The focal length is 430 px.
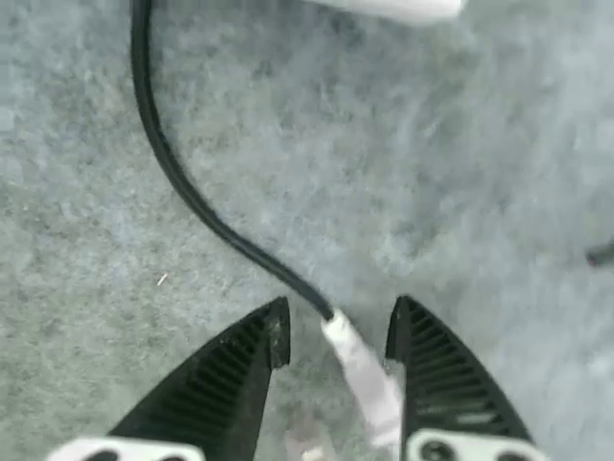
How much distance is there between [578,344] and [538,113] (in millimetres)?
92

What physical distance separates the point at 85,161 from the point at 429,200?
0.295 feet

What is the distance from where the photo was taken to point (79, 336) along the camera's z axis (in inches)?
5.18

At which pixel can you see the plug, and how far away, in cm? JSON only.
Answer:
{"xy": [365, 379], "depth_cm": 13.5}

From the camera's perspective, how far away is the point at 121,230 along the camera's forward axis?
11.6 cm

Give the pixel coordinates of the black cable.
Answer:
(181, 182)

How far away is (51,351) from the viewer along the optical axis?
13.3cm

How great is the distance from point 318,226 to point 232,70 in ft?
0.15

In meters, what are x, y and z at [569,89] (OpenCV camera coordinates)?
(0.068, -0.035, 0.112)

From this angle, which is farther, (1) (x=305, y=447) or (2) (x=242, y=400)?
(1) (x=305, y=447)

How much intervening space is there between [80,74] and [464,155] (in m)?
0.10

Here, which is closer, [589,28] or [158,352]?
[589,28]

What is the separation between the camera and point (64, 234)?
11.5cm

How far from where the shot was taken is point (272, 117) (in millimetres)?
107

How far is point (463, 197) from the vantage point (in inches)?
4.83

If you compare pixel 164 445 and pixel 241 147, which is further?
pixel 241 147

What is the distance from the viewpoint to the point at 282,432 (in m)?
0.16

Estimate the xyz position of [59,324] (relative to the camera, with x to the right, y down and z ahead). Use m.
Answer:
(-0.071, 0.029, 0.129)

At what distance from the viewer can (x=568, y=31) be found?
0.10m
